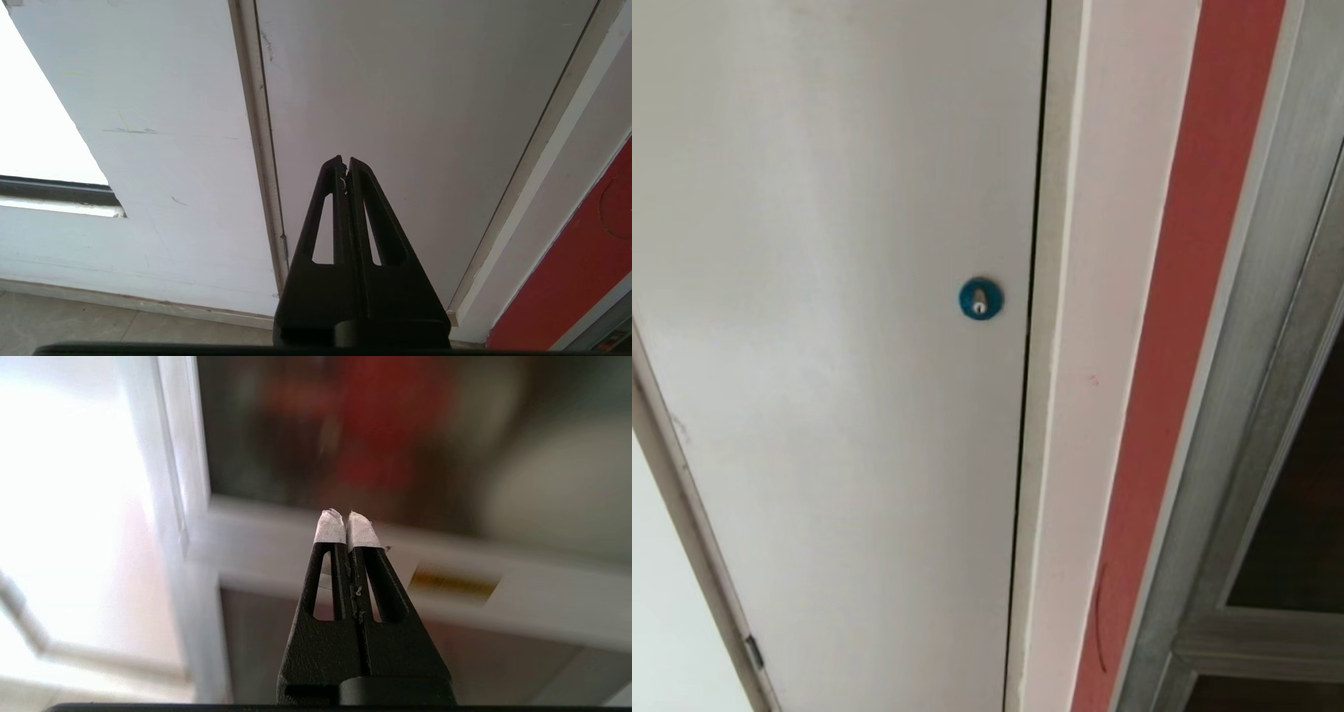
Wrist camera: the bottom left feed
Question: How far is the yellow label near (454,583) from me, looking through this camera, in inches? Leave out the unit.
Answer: 15

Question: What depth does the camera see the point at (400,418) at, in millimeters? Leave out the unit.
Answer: 277

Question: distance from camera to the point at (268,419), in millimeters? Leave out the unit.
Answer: 286

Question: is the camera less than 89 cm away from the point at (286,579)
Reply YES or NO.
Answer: YES

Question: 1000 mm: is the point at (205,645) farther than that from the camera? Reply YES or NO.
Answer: NO

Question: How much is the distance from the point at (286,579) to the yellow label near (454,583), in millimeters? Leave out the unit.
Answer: 198

